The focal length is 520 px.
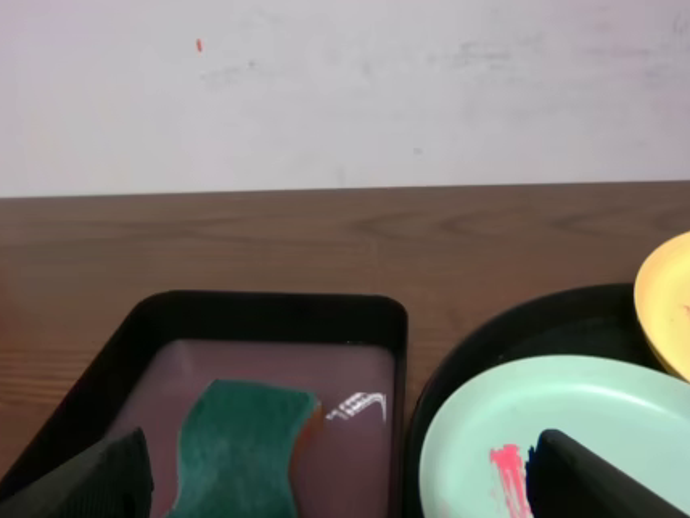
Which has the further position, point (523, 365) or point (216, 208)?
point (216, 208)

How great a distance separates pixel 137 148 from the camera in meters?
0.608

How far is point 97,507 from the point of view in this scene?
0.077 metres

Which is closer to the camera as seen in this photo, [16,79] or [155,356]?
[155,356]

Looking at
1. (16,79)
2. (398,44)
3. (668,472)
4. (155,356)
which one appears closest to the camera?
(668,472)

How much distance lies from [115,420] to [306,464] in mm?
127

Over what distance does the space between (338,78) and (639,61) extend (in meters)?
0.303

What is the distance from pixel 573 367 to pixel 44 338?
1.256 feet

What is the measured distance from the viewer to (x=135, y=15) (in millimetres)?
531

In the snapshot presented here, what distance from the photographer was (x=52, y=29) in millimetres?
546

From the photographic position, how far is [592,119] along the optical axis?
1.831 feet

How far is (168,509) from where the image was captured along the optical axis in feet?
0.865

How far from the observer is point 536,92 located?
54.5 centimetres

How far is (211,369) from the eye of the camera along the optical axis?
35.5 centimetres

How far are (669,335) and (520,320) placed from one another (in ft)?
0.297

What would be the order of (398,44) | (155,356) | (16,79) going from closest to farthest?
(155,356) → (398,44) → (16,79)

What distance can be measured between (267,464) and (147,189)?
0.467 m

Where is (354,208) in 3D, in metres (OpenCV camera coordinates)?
(0.010, -0.054, 0.569)

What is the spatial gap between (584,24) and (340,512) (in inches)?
19.48

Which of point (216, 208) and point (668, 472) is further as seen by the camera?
point (216, 208)

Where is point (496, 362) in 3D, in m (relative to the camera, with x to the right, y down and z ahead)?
(0.100, 0.069, 0.344)

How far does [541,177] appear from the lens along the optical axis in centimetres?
59.3

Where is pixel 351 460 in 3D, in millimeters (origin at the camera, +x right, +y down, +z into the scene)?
(3, 111, 284)
